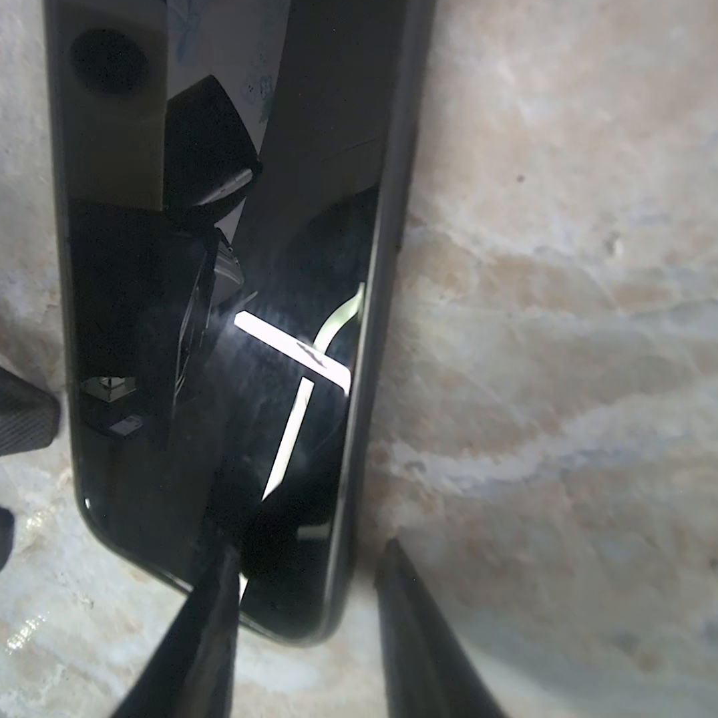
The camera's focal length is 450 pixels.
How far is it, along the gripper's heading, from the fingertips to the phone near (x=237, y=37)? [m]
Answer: about 0.029 metres
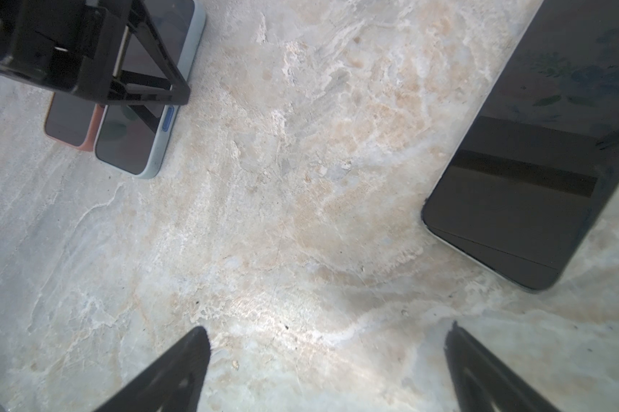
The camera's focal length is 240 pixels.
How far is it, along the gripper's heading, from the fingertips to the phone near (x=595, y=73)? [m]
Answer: about 0.073 metres
